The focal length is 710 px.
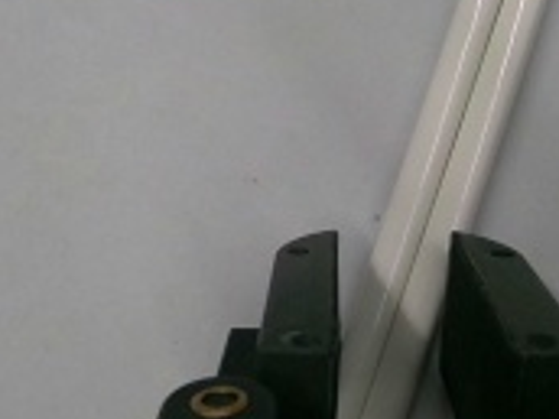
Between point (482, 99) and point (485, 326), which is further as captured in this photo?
point (482, 99)

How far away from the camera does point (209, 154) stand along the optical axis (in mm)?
124

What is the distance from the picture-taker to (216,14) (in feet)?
0.440

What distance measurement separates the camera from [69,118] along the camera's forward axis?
13.0cm

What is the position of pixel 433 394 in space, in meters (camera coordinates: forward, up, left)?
(0.090, -0.024, -0.020)

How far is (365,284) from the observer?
95 mm

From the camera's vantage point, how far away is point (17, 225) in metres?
0.124

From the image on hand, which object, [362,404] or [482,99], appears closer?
[362,404]

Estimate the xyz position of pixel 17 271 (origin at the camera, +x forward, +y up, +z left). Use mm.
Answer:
(121, -11, 44)

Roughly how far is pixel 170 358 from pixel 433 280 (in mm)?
45

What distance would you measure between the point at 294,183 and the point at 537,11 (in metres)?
0.054

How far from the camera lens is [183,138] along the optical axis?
12.6 centimetres

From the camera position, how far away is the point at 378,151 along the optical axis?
12.1 centimetres

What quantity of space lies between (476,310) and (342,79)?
5.9 cm

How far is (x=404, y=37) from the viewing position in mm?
128

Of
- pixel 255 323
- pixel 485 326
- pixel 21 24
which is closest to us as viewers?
pixel 485 326

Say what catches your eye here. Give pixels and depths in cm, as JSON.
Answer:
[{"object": "white chopsticks", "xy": [479, 43], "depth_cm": 12.5}]
